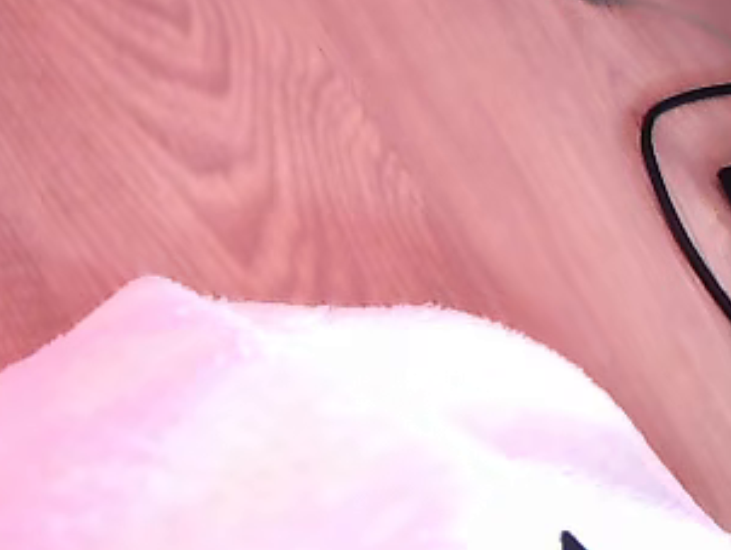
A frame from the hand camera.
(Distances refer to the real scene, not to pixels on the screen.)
1. Based on this photo, what's the distance between the spot at pixel (6, 287) and the spot at pixel (168, 110)?
Looks like 74 millimetres.
2. Based on this photo, what's the distance between the spot at pixel (545, 37) and the spot at pixel (398, 163)?
Looks like 91 millimetres.
3. Based on this photo, what's the distance between the spot at pixel (705, 81) and the spot at pixel (148, 102)?
Looks like 209 millimetres.
4. The spot at pixel (216, 236) is less than 600 millimetres from camera, true? (Y/N)
Y
5. What depth does the camera see the spot at pixel (705, 81) at?
Estimated at 412 millimetres.
6. What's the depth of the spot at pixel (398, 163) in this frame?
Roughly 345 millimetres from the viewpoint.
7. What is the depth value of the spot at pixel (168, 110)?
The depth is 330 millimetres.
